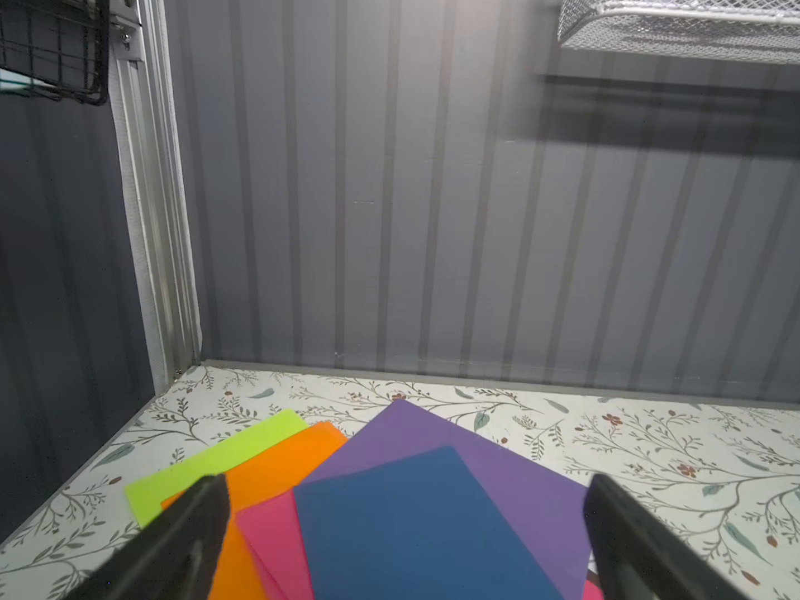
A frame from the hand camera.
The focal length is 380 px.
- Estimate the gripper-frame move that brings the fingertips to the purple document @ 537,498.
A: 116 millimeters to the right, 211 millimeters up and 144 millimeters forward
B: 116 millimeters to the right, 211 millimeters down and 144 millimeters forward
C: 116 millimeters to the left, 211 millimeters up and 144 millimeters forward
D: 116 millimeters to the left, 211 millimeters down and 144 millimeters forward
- B
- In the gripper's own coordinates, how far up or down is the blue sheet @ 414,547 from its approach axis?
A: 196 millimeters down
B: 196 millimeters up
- A
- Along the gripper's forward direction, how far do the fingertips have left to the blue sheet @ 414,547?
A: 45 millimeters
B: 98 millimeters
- B
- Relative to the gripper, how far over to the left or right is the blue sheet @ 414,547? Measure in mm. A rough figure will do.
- 10 millimeters to the right
